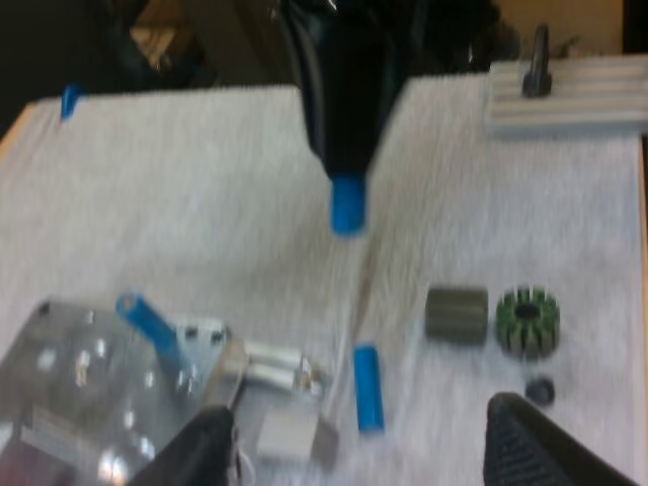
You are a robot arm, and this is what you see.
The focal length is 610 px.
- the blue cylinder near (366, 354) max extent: 6.4cm.
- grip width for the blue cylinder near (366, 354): 1.7cm.
